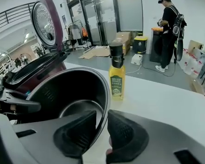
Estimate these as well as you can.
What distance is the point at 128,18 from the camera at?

I'd estimate 1.87 meters.

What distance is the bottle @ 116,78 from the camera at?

I'd estimate 0.19 meters.

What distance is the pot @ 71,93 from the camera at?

I'd estimate 0.21 meters.

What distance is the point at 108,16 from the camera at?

I'd estimate 2.08 meters.

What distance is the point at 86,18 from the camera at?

I'd estimate 2.51 meters.

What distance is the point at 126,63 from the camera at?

I'd estimate 1.81 meters.

